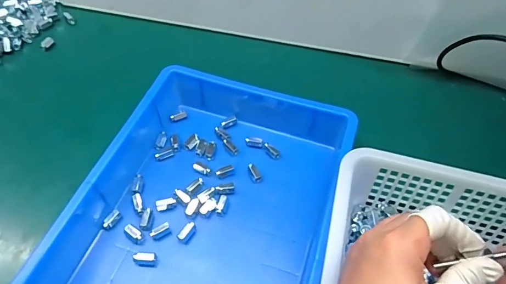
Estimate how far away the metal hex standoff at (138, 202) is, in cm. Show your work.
Edge pixels: (135, 193), (140, 212)
True span ≈ 2.2 cm
Span in the image = √((140 − 135)² + (212 − 193)²) = 20 px
Focal length ≈ 370 px
Distance = focal length × true span / span in the image = 370 × 2.2 / 20 = 40.7 cm
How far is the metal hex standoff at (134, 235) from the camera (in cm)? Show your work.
Edge pixels: (125, 225), (142, 242)
True span ≈ 2.5 cm
Span in the image = √((142 − 125)² + (242 − 225)²) = 24 px
Distance = focal length × true span / span in the image = 370 × 2.5 / 24 = 38.5 cm
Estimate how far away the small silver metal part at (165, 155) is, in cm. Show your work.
Edge pixels: (155, 158), (174, 151)
True span ≈ 2.4 cm
Span in the image = √((174 − 155)² + (158 − 151)²) = 20 px
Distance = focal length × true span / span in the image = 370 × 2.4 / 20 = 44.4 cm
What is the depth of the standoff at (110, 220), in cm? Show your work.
Edge pixels: (119, 211), (103, 228)
True span ≈ 2.5 cm
Span in the image = √((119 − 103)² + (228 − 211)²) = 23 px
Distance = focal length × true span / span in the image = 370 × 2.5 / 23 = 40.2 cm
